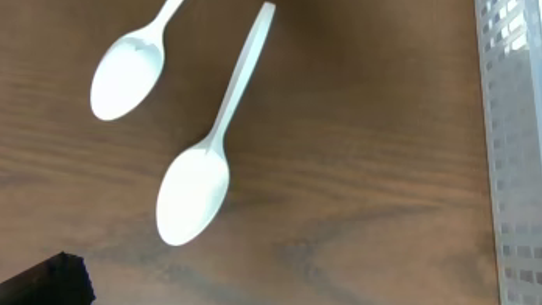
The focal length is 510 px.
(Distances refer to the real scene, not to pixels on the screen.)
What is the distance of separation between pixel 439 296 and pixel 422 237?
0.122ft

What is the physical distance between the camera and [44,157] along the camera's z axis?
0.317m

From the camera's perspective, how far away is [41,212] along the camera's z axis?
1.024ft

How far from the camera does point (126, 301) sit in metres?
0.307

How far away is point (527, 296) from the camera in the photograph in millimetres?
274

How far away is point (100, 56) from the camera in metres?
0.327

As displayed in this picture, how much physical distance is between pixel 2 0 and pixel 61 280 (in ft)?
0.975

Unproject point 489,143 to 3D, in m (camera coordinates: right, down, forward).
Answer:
(0.146, -0.005, 0.324)

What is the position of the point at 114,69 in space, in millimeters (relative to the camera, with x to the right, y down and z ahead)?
(-97, -53, 323)

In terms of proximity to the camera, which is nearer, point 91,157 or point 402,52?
point 91,157

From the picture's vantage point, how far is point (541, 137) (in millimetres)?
246

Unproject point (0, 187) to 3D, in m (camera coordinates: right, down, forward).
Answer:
(-0.156, 0.019, 0.313)

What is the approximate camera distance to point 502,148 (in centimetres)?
30.5

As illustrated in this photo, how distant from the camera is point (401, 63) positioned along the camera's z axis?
337mm

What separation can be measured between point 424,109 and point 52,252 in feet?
0.802

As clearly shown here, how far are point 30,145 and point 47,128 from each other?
0.014 meters

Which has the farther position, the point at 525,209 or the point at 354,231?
the point at 354,231

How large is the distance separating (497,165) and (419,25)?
11.0 centimetres

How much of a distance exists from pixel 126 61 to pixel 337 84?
0.442 feet

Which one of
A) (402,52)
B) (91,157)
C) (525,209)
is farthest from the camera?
(402,52)

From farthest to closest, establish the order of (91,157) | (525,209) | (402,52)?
(402,52), (91,157), (525,209)

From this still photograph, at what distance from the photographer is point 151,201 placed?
316mm
